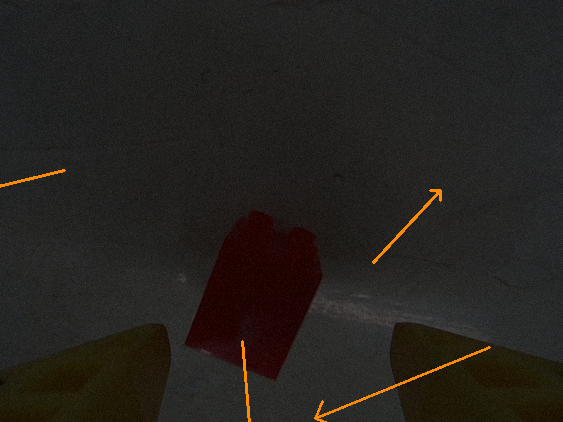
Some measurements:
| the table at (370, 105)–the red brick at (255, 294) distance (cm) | 7.6 |
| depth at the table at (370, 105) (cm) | 12.2 |
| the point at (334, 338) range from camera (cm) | 13.9 |
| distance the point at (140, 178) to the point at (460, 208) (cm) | 12.0 |
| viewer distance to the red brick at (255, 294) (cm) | 10.4 |
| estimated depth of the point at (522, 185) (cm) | 12.4 |
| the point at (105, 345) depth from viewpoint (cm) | 7.7 |
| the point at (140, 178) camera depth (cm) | 13.1 |
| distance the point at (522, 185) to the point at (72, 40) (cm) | 17.1 |
